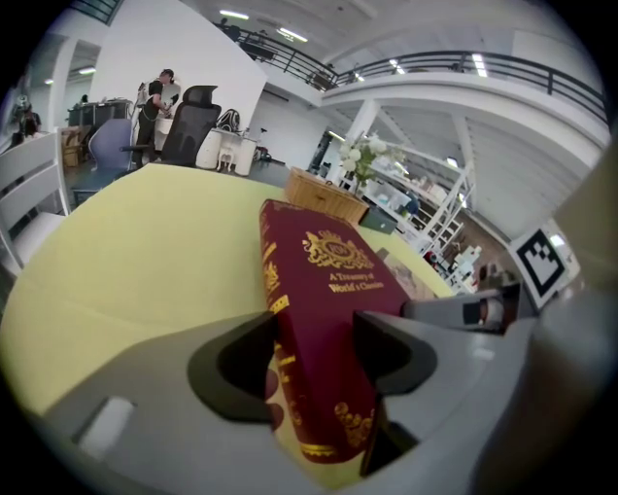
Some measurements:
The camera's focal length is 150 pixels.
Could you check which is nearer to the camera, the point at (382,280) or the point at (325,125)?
the point at (382,280)
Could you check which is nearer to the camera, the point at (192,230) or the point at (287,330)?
the point at (287,330)
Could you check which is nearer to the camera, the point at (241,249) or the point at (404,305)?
the point at (404,305)
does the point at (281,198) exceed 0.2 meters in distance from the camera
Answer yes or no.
yes
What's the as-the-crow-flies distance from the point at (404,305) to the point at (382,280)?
0.039 meters
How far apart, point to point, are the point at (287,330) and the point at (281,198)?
0.409 meters
